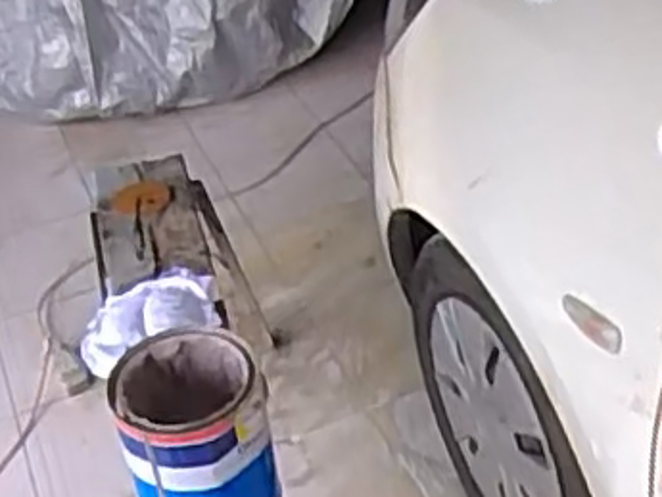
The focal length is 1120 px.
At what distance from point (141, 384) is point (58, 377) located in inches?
43.16

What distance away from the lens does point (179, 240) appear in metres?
1.828

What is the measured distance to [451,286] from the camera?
1638mm

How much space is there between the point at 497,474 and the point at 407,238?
0.404m

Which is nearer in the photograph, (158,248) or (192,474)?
(192,474)

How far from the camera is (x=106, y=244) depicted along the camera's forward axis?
1.917m

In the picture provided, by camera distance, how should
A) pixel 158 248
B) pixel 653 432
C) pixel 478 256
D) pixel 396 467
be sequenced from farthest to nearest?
pixel 396 467 → pixel 158 248 → pixel 478 256 → pixel 653 432

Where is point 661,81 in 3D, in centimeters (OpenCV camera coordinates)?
(30.3, -15.3, 104.8)

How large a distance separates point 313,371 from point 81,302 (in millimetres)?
618

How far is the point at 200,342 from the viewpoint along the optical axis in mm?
1298

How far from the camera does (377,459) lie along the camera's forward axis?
2040 mm

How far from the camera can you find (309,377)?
7.640ft

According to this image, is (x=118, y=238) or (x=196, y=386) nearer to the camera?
(x=196, y=386)

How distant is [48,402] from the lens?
232.1 centimetres

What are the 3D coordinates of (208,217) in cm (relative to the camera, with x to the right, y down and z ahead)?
(-22.7, -5.6, 205.8)

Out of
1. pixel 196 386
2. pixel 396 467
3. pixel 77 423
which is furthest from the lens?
pixel 77 423

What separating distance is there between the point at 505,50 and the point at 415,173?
1.000 ft

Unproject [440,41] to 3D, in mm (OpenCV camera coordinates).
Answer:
(147, -280, 1526)

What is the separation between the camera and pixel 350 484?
6.613ft

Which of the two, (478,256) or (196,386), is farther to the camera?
(478,256)

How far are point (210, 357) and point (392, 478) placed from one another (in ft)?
2.593

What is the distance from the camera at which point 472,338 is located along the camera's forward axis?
1.669m

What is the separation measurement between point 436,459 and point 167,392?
2.687ft
